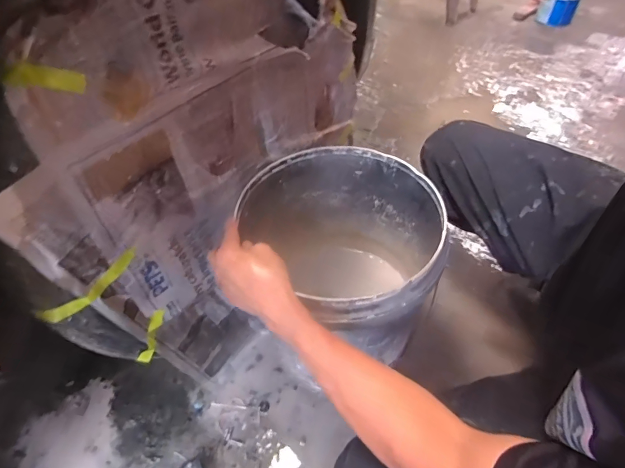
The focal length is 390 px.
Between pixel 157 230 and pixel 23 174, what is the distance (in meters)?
0.16

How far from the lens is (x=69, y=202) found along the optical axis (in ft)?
1.33

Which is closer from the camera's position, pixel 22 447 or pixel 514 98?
pixel 22 447

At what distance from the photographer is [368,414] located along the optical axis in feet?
1.26

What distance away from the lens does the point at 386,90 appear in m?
1.44

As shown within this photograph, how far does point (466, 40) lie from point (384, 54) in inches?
16.35

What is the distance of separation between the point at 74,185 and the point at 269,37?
1.054 ft

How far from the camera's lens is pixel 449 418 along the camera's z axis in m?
0.39

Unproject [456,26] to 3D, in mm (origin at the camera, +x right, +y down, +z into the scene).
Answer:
(636, -915, 1711)

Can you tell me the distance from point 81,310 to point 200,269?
0.17 meters

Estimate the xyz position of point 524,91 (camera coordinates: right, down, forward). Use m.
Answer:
(0.752, -0.506, 1.378)

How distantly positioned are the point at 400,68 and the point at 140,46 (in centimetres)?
130.6

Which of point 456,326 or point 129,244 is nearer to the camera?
point 129,244

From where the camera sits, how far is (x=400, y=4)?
1862 mm

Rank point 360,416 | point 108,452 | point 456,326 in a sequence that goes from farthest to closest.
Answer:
point 456,326 → point 108,452 → point 360,416

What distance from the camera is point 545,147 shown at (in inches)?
24.86

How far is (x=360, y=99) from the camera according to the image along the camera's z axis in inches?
54.22

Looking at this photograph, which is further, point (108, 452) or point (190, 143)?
point (108, 452)

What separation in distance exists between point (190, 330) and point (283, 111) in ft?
1.32

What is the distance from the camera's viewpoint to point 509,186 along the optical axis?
2.070 feet

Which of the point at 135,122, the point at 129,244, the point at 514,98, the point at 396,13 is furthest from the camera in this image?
the point at 396,13

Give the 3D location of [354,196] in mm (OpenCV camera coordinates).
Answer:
(78, -70, 721)

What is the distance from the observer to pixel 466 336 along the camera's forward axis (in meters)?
0.81
